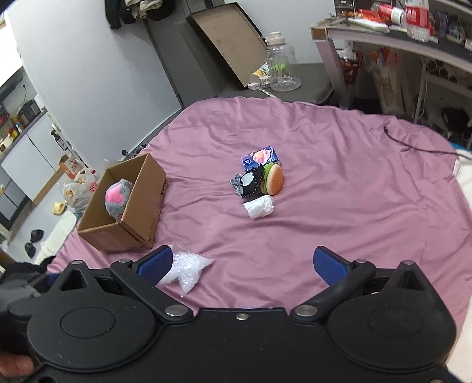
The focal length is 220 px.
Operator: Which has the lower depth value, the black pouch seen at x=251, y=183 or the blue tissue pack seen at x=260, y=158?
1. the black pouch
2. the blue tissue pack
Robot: 1.
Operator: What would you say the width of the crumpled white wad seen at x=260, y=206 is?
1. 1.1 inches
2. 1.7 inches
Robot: 2.
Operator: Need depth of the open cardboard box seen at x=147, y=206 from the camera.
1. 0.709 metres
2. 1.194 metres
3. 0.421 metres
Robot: 3.
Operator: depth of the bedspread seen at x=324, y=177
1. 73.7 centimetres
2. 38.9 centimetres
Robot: 2.
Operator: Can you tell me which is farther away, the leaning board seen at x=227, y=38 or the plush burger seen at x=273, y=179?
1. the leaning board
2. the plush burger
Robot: 1.
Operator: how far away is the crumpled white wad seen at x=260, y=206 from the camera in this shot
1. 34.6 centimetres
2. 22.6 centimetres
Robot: 1.
